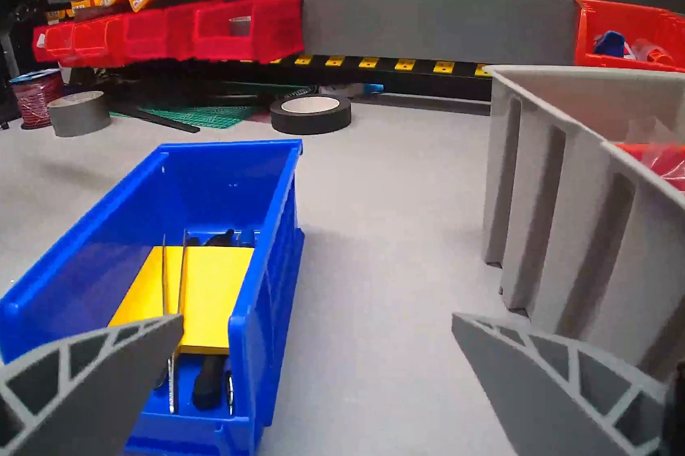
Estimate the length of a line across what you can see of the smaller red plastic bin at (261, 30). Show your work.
Real size: about 15.2 cm
Opposite edges: (194, 35), (302, 27)
Size in pixels = sqrt((302 - 194)^2 + (35 - 27)^2) = 108 px
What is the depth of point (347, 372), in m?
0.20
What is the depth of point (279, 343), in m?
0.20
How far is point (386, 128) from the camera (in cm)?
50.8
